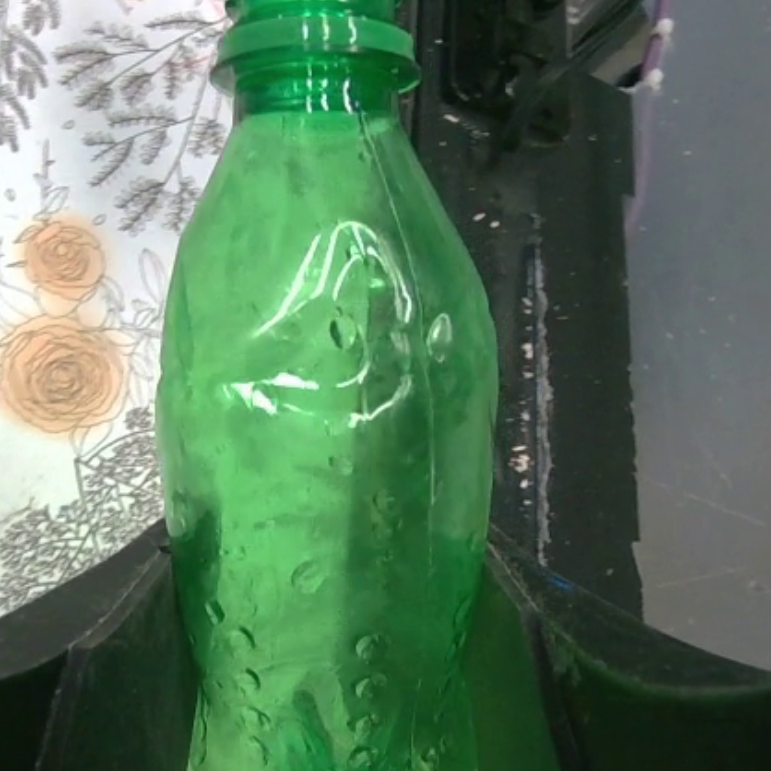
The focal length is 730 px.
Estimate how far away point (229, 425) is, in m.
0.098
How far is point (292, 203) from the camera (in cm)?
9.8
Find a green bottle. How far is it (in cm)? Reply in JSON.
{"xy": [325, 417], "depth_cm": 9.6}
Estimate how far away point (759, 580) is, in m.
0.352
